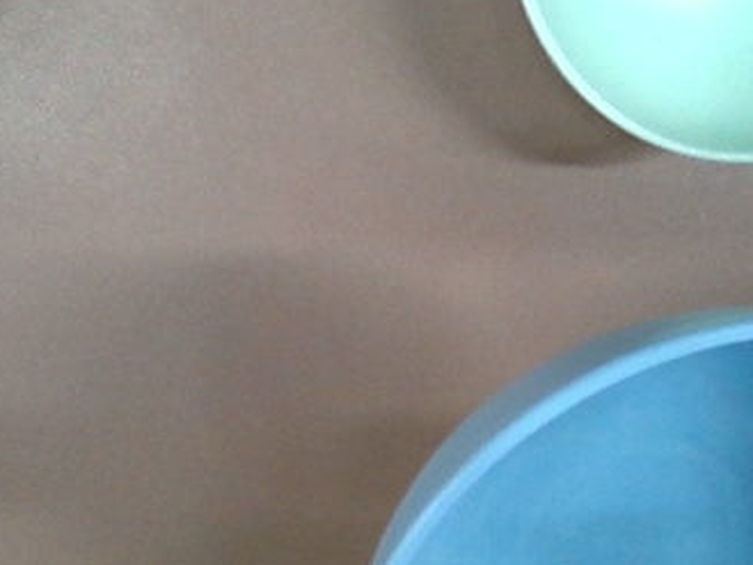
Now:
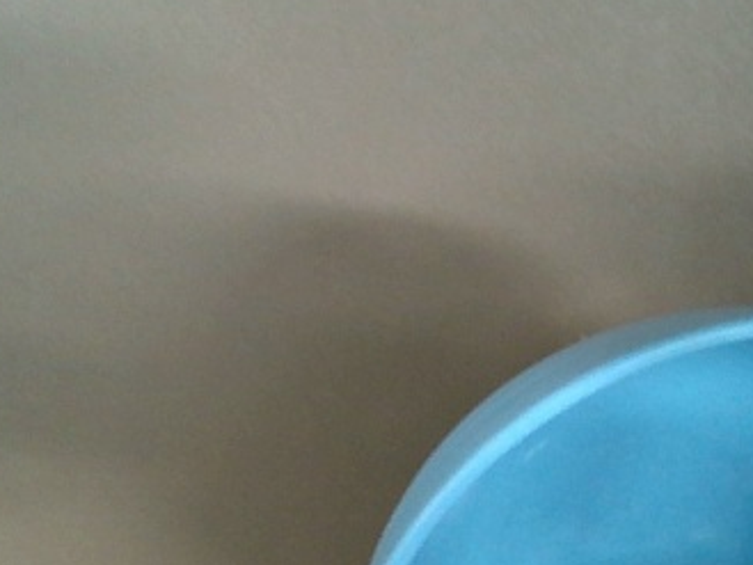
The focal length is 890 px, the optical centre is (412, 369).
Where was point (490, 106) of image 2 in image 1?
out of view
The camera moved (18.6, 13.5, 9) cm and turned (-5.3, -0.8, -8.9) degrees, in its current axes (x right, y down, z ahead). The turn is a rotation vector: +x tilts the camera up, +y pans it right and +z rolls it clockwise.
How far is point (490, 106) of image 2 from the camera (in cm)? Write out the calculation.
In image 1: out of view, so can't triangulate
Depth by eye: about 25.6 cm
